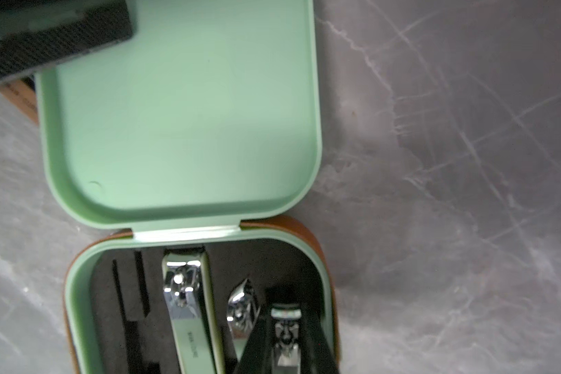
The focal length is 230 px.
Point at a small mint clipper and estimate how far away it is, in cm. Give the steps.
Location: (188, 289)
Endpoints: (172, 327), (215, 320)
Apparent size = sqrt((215 - 172)^2 + (327 - 320)^2) = 44 px
Physical size: about 1.9 cm
Distance = focal length * physical size / apparent size = 230 * 1.9 / 44 = 9.9 cm
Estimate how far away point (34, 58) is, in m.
0.071
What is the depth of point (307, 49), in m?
0.093
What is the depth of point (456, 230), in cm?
10.7
